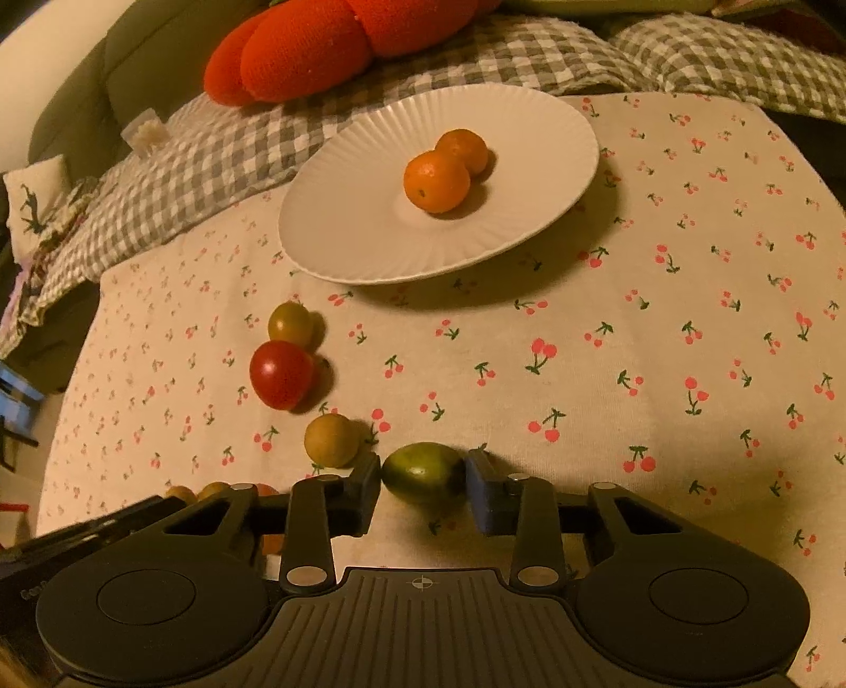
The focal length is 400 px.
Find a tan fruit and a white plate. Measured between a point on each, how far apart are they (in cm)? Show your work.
Tan fruit: pixel (332, 441), depth ≈ 17.7 cm
White plate: pixel (508, 106), depth ≈ 24.1 cm
Offset across the image ≈ 24.9 cm
Depth offset = 24.1 - 17.7 = 6.4 cm
Total distance = sqrt(offset across the image^2 + depth offset^2) = sqrt(24.9^2 + 6.4^2) = 25.7 cm
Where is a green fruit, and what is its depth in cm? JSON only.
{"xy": [424, 472], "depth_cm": 13.2}
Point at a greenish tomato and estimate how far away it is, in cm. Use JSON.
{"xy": [290, 323], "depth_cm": 22.1}
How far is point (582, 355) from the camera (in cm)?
17.5
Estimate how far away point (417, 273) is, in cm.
17.5
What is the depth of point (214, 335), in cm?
27.0
